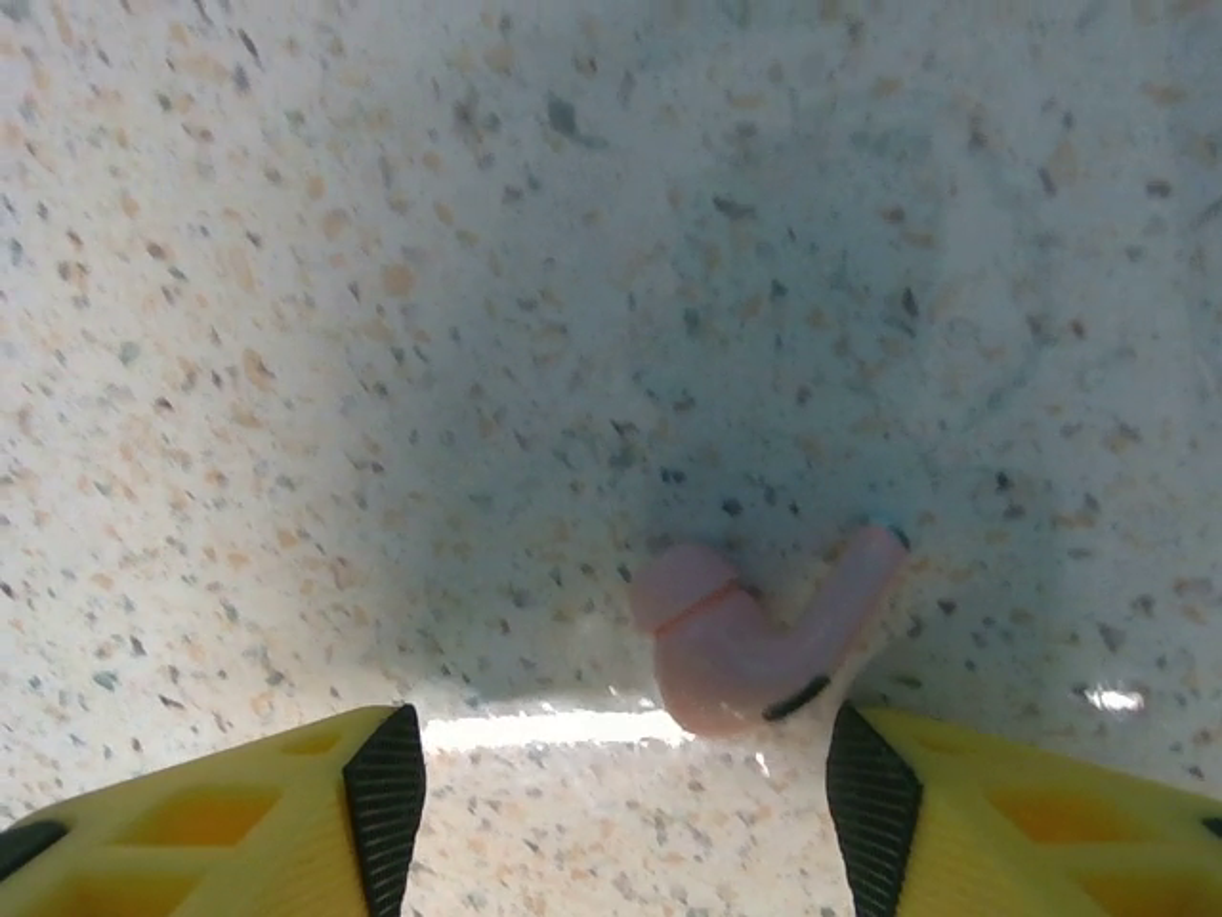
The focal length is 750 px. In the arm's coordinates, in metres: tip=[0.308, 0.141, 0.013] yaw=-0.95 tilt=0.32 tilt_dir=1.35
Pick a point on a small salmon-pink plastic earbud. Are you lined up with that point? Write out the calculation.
Small salmon-pink plastic earbud: pixel (757, 650)
Where the gripper would land: (633, 720)
Gap right in the image ≈ 0.016 m
Gap up in the image ≈ 0.013 m
Image right, in the arm's axes = (cos(yaw), sin(yaw)) = (cos(-0.95), sin(-0.95)) = (0.582, -0.813)
Image up, in the arm's axes = (-sin(yaw), cos(yaw)) = (0.813, 0.582)
Move = gap right · image right + gap up · image up = 0.016 · (0.582, -0.813) + 0.013 · (0.813, 0.582) = (0.020, -0.005) m
Goal = tip + move = (0.308, 0.141) + (0.020, -0.005) = (0.328, 0.136) m
Distance to move = √(0.020² + (-0.005)²) = 0.021 m
Lined up (within 0.02 m)? 0.021 ≥ 0.02, so no
